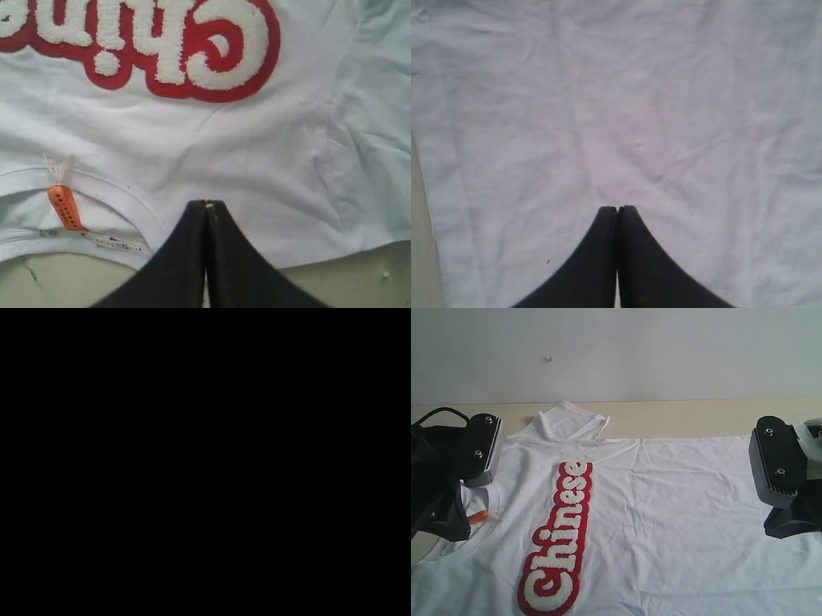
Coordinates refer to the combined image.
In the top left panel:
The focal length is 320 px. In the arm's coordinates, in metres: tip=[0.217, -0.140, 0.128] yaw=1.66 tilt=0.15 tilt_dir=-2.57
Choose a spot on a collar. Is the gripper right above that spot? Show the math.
Collar: pixel (115, 199)
Going straight down, the gripper lands at: (219, 140)
Gap right in the image ≈ -0.089 m
Gap up in the image ≈ -0.054 m
Image right, in the arm's axes = (cos(yaw), sin(yaw)) = (cos(1.66), sin(1.66)) = (-0.089, 0.996)
Image up, in the arm's axes = (-sin(yaw), cos(yaw)) = (-0.996, -0.089)
Move = gap right * image right + gap up * image up = -0.089 * (-0.089, 0.996) + (-0.054) * (-0.996, -0.089) = (0.062, -0.084) m
Target = tip + move = (0.217, -0.140) + (0.062, -0.084) = (0.279, -0.224) m
Length of the move = sqrt(0.062^2 + (-0.084)^2) = 0.104 m
Lined up (within 0.02 m)? 0.104 >= 0.02, so no
